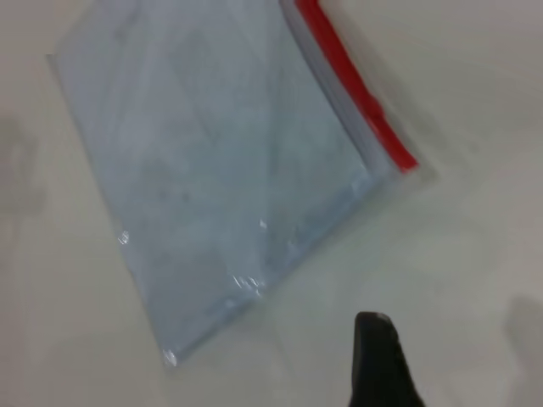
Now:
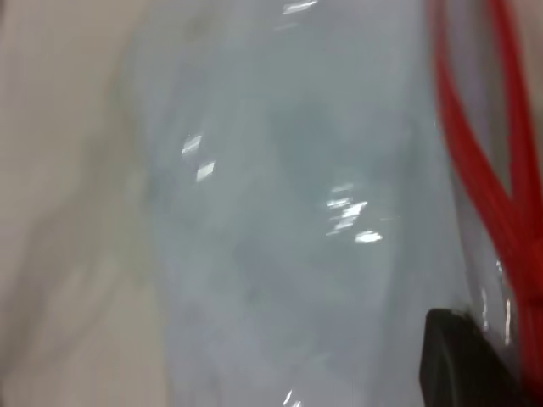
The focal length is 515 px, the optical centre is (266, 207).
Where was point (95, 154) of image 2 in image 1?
[32, 143]
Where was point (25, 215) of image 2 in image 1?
out of view
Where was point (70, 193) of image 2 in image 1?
[12, 179]
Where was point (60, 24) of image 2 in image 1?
out of view
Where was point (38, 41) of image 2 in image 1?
out of view
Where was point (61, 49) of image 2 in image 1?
out of view
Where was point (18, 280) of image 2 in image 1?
out of view
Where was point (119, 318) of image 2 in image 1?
[78, 245]
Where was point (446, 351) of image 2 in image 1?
on the gripper
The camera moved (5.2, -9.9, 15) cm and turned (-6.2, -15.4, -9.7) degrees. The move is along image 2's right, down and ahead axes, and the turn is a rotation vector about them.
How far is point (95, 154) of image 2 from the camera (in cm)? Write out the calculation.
In image 1: (32, 143)
Lens distortion: small
With the camera's turn undone = (32, 143) rotated by (6.2, 15.4, 9.7) degrees = (198, 67)
Parallax in x = 198 - 95 = 103 px
Pixels from centre = 198 - 266 = -68 px
Depth = (focal length * move right - pixels from centre * move ahead) / parallax = (515 * 5.2 - (-68) * 15) / 103 = (2678 - (-1020)) / 103 = 3698 / 103 = 35.9 cm
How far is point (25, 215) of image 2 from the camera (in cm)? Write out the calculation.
In image 1: out of view, so can't triangulate
Depth by eye: about 42.6 cm
